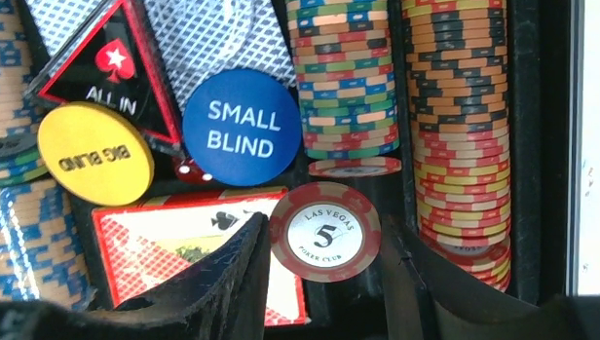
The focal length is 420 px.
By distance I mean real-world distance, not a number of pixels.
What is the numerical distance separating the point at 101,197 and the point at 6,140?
0.041m

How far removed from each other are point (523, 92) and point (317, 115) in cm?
8.2

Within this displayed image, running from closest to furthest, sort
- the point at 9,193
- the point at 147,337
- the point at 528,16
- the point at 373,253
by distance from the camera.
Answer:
the point at 147,337 < the point at 373,253 < the point at 528,16 < the point at 9,193

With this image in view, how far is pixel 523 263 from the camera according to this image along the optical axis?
173mm

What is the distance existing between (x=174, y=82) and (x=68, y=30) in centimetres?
4.6

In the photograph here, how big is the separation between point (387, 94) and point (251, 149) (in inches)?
2.37

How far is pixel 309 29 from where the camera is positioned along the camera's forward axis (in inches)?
6.03

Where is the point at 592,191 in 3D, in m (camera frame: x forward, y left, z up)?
(0.198, -0.148, -0.011)

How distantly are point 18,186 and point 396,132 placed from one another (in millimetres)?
156

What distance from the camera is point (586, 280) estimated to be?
0.690ft

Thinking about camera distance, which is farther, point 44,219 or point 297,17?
point 44,219

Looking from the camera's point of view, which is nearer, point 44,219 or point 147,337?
point 147,337

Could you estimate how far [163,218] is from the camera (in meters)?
0.194

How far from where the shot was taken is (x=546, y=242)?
16.6cm

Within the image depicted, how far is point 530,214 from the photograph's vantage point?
16.8cm

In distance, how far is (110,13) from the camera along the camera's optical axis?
15.9 centimetres

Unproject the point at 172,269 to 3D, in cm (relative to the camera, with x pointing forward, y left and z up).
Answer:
(20.0, 5.8, -4.6)

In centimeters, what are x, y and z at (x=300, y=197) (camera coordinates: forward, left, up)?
(14.4, -0.1, -0.9)

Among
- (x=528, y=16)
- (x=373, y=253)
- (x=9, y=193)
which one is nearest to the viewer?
(x=373, y=253)

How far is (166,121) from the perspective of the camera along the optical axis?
6.92 inches

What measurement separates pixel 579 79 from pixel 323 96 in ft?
0.302

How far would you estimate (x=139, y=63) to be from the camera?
16.6 centimetres

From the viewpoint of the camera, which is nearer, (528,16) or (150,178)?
(528,16)
